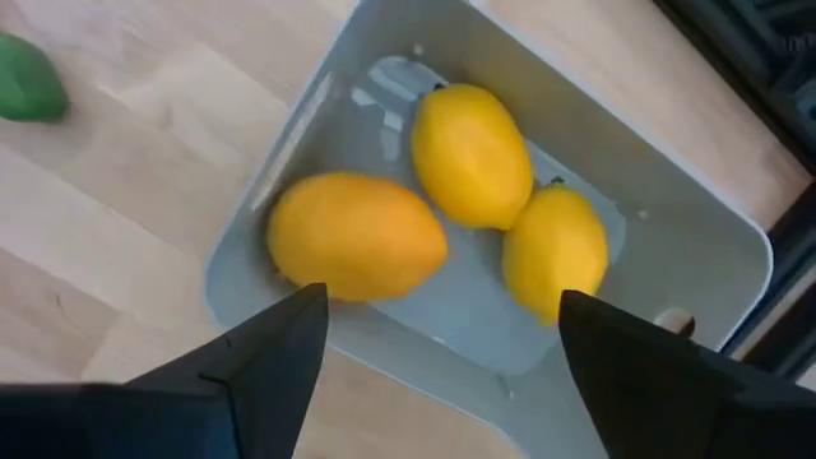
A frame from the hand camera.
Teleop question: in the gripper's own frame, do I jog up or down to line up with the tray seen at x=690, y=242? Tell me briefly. Shift down.
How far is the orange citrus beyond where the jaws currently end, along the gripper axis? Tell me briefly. 65 mm.
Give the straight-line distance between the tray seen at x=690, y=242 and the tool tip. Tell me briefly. 157 mm in a straight line.
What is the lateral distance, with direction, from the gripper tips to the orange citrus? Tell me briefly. Something like 33 mm left.
